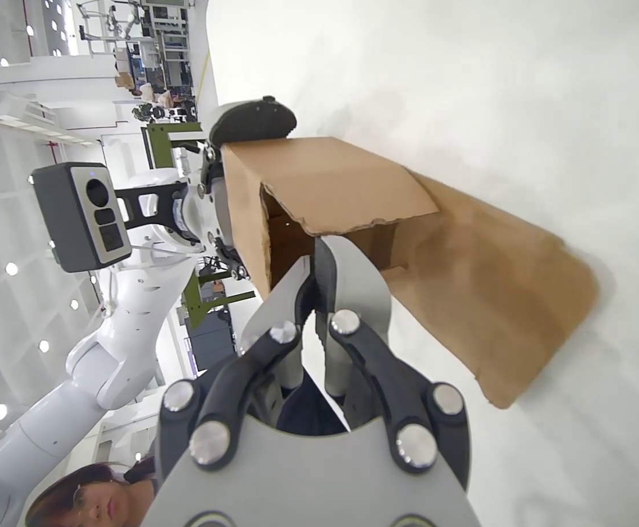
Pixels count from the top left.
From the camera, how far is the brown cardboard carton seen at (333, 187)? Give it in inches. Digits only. 4.9
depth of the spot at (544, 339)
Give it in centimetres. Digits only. 9.6
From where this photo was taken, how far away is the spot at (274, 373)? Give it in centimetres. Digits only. 8.0
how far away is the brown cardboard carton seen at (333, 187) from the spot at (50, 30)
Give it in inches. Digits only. 287.9
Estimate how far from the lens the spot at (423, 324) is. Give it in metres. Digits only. 0.152
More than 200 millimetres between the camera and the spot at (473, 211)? No
